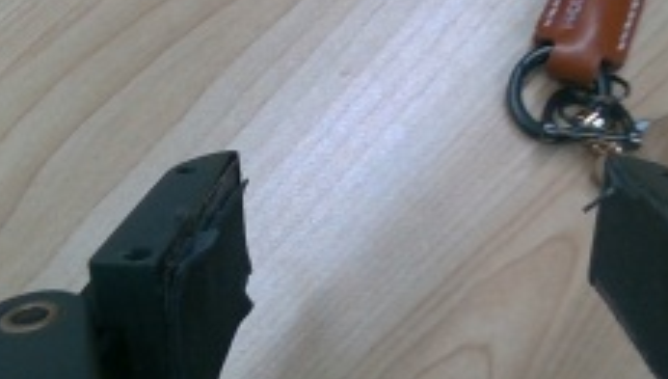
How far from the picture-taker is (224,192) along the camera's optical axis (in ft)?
0.331

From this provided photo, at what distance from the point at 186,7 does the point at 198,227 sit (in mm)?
114

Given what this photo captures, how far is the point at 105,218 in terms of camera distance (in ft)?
0.544

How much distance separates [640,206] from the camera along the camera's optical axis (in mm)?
92

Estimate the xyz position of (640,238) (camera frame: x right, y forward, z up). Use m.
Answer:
(0.047, 0.092, -0.007)

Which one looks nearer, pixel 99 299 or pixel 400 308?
pixel 99 299

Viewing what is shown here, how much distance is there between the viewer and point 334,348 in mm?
154

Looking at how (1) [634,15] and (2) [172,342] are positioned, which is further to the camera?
(1) [634,15]

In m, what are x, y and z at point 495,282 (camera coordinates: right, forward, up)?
(0.042, 0.158, -0.024)

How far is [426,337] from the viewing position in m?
0.154

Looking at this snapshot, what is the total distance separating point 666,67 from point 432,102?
71mm

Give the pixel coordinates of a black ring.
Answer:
(536,96)

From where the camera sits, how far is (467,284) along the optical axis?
0.518ft

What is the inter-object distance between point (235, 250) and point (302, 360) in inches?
2.33

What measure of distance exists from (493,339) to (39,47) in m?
0.147

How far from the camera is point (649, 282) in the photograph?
0.090 metres

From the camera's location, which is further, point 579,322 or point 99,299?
point 579,322

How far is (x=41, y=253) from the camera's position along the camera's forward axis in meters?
0.163
